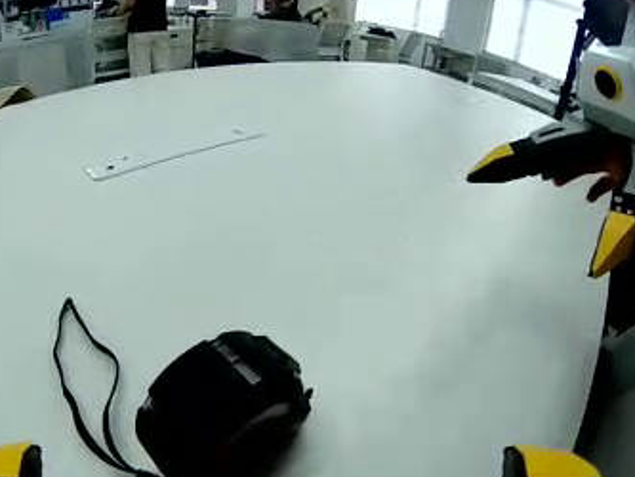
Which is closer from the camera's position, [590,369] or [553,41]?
[590,369]

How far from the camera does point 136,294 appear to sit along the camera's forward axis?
30.7 cm

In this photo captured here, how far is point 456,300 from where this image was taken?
363mm

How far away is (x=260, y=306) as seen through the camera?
12.59 inches

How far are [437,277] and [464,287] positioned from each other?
0.096 ft

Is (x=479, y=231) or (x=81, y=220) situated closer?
(x=81, y=220)

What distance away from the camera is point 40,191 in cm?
42.7

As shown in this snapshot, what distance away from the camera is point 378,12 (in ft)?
18.365

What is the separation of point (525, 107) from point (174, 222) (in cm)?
175.7

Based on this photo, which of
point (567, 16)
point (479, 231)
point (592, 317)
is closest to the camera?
point (592, 317)

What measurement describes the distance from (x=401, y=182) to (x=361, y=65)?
1.249 metres

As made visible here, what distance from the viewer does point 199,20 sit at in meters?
3.321

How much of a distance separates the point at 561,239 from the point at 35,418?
65.2 centimetres

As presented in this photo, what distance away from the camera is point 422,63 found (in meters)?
5.189

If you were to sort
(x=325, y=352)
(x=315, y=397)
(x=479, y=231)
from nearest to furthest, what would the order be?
(x=315, y=397)
(x=325, y=352)
(x=479, y=231)

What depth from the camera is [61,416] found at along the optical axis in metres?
0.200

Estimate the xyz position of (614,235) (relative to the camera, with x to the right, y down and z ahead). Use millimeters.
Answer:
(196, -6, 211)

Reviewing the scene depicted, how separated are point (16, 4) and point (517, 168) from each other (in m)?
6.776

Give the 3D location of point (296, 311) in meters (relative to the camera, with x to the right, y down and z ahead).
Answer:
(-0.017, 0.059, 0.321)

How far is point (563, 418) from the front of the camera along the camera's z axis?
10.05 inches

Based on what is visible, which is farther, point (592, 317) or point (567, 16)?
point (567, 16)

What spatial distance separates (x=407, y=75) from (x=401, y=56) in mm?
4280

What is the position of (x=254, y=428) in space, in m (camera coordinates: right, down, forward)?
(-0.027, 0.085, 0.164)
